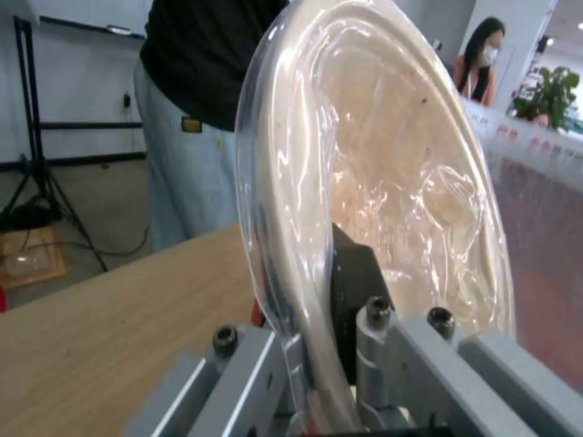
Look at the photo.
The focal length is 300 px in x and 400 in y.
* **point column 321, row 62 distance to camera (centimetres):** 14.5
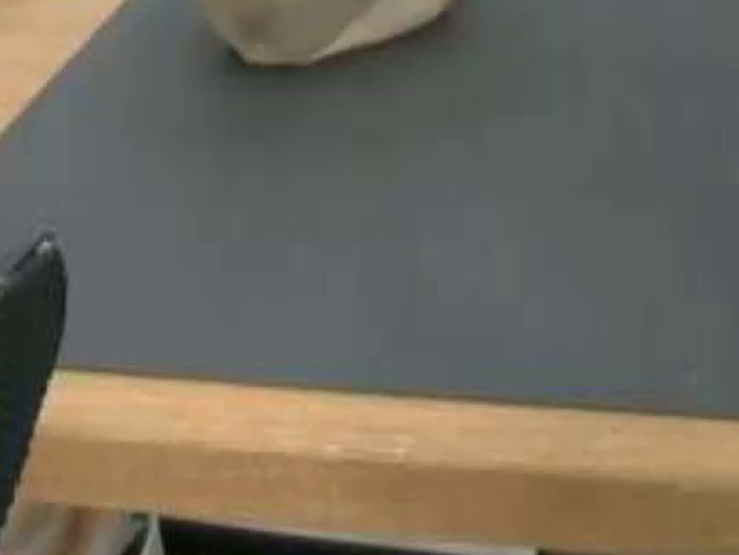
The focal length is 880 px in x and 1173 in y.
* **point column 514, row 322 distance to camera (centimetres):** 25.1
